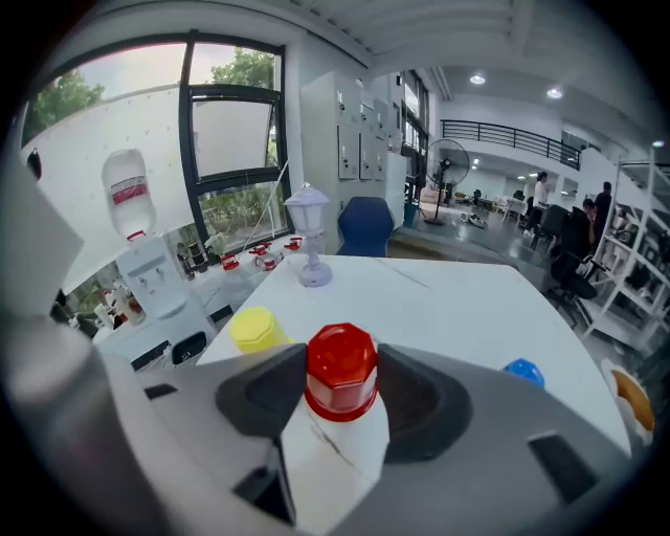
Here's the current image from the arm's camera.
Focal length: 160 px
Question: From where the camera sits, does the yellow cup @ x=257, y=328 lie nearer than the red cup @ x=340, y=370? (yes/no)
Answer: No

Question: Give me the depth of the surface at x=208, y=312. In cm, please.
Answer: 104.5 cm

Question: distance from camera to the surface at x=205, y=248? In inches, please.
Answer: 43.9 in

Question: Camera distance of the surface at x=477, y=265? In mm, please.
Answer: 368 mm

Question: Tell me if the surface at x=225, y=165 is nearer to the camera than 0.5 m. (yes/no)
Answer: No

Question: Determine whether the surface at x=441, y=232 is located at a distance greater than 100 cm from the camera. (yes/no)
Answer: Yes

